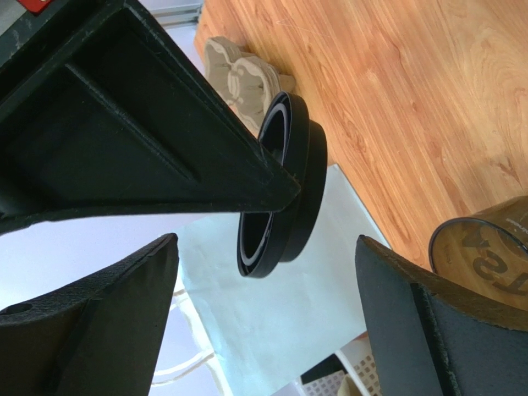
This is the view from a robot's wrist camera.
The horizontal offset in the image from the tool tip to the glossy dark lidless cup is 21.9 centimeters right.
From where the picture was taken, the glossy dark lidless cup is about 33.0 centimeters away.
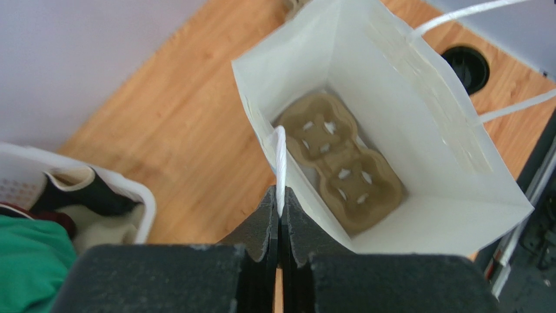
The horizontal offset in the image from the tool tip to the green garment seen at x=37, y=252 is 25.4 centimeters left.
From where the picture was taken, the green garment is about 29.1 centimeters away.
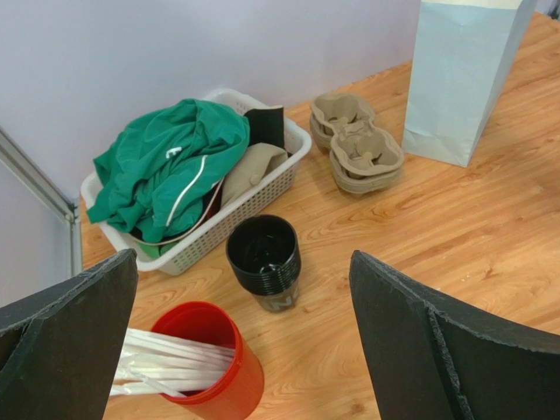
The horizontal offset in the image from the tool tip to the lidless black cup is 2.6 centimeters right.
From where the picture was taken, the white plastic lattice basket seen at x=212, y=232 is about 59.2 centimeters away.
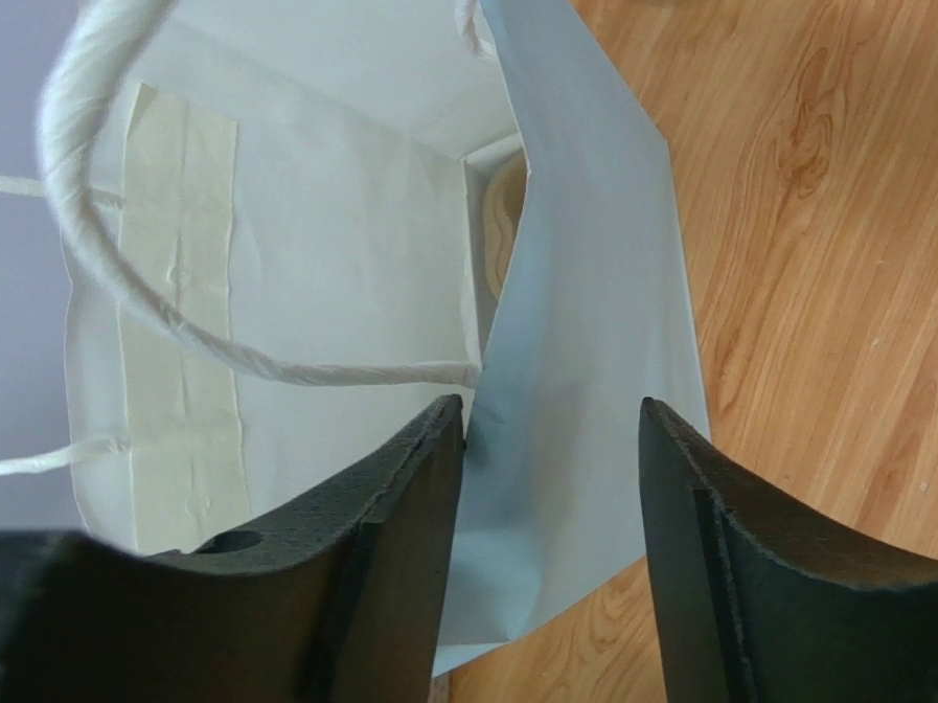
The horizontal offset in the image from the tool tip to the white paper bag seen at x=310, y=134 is 12.8 centimeters left.
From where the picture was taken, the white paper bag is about 35.0 centimeters away.
